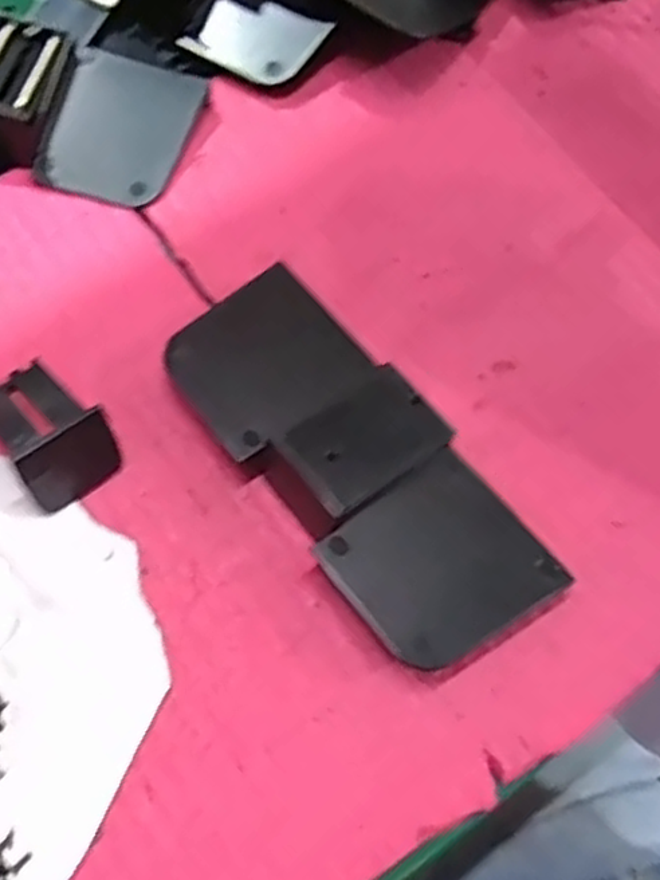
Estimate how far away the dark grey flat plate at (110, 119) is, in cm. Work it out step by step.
Edge pixels: (148, 63), (93, 199)
Real span: about 6.7 cm
Span in pixels = sqrt((148 - 93)^2 + (199 - 63)^2) = 147 px
Focal length: about 890 px
Distance from the camera = focal length * real span / span in pixels = 890 * 6.7 / 147 = 40.6 cm
